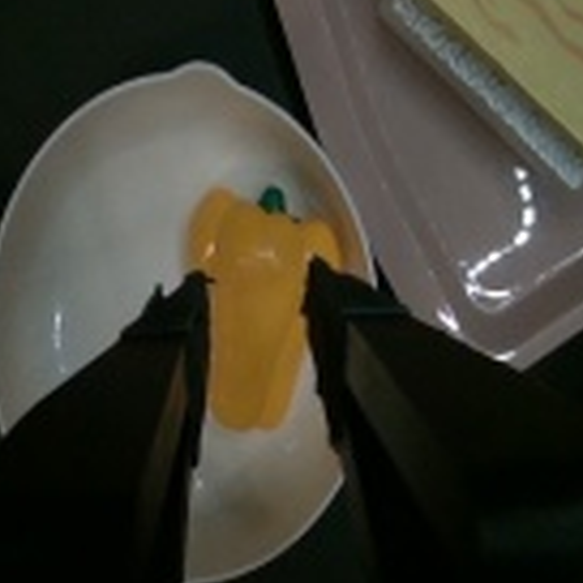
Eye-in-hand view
Tell me which of point (503, 542) and point (233, 486) sits nearer to the lens.
=> Point (503, 542)
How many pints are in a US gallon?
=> 8 pints
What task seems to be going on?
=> gripping a toy pepper in a white dish
Where along the depth axis is the point at (542, 27), counting from the camera, in centimeters?
=> 18.4 cm
how far away is the point at (109, 233) from the point at (542, 27)
Give it in centimeters.
=> 13.3 cm
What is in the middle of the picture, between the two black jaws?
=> a yellow-orange toy bell pepper
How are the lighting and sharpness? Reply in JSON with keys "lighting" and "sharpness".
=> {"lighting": "dim", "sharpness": "blurry"}
